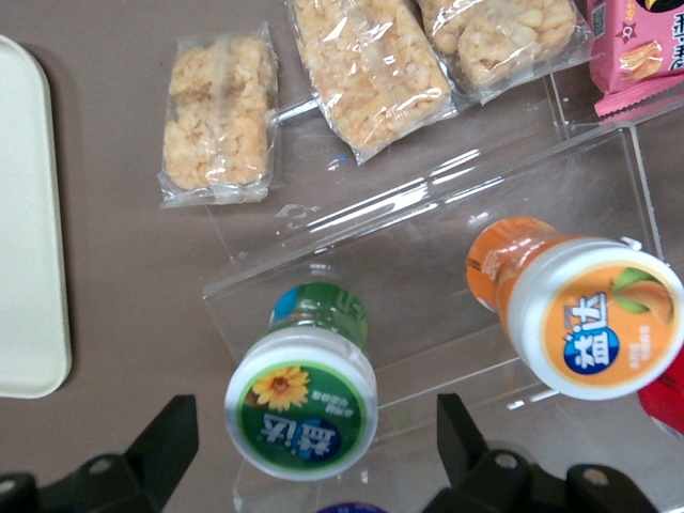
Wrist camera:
Input: If the centre marker had to be moved to sit on the orange bottle at pixel <583, 310>, should the marker go right or left?
Output: right
Input: Suppose the picture is mirrored top-to-bottom. Is the orange bottle at pixel <583, 310> then to the right or left of the green gum at pixel <302, 401>?
Output: right
Input: When handing tools across in bottom-to-top image order, which of the green gum at pixel <302, 401> or the orange bottle at pixel <583, 310> passes over last?
Output: the orange bottle
